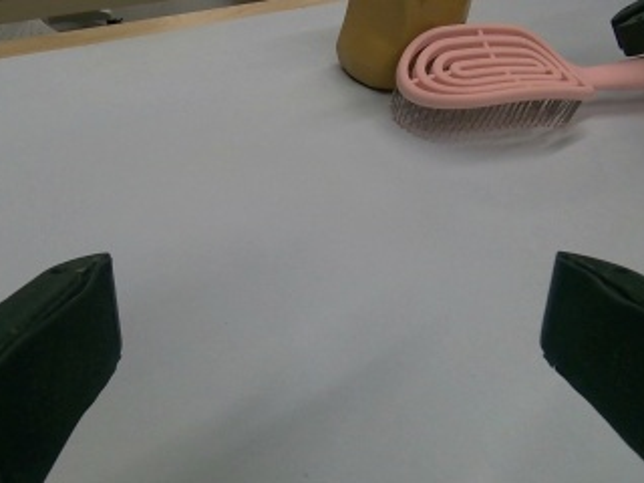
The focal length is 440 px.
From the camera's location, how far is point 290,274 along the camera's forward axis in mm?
175

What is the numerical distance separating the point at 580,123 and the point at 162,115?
26.3 centimetres

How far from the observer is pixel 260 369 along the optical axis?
144 mm

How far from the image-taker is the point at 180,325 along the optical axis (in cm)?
15.2

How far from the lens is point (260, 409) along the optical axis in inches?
5.29

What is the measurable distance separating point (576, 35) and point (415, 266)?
36.3cm

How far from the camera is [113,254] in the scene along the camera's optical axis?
17.2 cm

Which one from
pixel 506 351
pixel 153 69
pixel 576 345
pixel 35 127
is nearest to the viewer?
pixel 576 345

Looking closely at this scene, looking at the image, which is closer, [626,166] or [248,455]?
[248,455]

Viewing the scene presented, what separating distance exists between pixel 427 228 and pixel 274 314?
85 millimetres

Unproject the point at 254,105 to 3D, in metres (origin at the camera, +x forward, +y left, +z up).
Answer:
(0.271, 0.043, 0.085)

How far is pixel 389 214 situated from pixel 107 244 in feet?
0.414

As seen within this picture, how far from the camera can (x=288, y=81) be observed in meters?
0.299

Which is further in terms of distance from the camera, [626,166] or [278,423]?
[626,166]

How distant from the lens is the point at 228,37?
350 mm

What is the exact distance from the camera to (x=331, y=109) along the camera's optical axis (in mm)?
276

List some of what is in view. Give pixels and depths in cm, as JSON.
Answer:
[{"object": "brush", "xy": [486, 81], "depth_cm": 25.1}, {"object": "tan cup", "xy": [391, 41], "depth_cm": 27.5}]

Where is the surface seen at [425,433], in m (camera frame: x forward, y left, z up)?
(0.136, -0.031, -0.059)
